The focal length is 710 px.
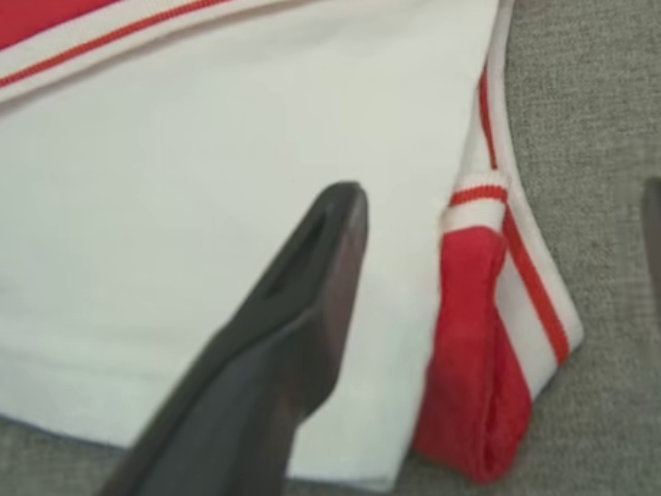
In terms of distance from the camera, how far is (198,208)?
0.173 metres

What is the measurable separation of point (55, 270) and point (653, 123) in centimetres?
13.9

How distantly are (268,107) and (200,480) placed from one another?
0.120 m

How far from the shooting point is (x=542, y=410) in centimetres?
12.6

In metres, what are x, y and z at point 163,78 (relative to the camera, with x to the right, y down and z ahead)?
(-0.042, -0.044, 0.194)

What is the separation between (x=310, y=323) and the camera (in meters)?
0.088

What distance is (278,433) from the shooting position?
84mm

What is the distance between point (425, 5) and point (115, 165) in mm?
85

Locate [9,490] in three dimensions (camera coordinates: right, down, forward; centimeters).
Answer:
(-6.3, 4.8, 16.1)

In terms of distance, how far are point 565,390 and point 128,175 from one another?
0.381 feet

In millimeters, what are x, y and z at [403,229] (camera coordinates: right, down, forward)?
(15, -4, 147)

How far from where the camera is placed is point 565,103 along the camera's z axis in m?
0.152

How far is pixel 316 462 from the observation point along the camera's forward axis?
135 mm

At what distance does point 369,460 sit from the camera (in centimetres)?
12.9

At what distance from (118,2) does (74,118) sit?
0.119 feet

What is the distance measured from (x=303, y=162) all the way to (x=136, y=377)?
5.8 centimetres

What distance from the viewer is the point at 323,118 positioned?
171 mm

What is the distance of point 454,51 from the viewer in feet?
0.537
